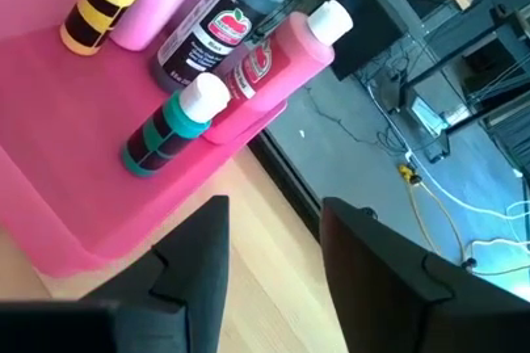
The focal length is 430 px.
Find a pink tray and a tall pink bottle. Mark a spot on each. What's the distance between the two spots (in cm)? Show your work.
Pink tray: pixel (26, 110), depth ≈ 29.7 cm
Tall pink bottle: pixel (295, 53), depth ≈ 32.5 cm
Gap in the image plane ≈ 19.7 cm
Depth gap = 32.5 - 29.7 = 2.8 cm
Total distance = √(gap in the image plane² + depth gap²) = √(19.7² + 2.8²) = 19.9 cm
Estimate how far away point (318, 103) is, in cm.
242.6
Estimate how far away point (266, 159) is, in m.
0.44
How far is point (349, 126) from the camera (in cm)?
254.0
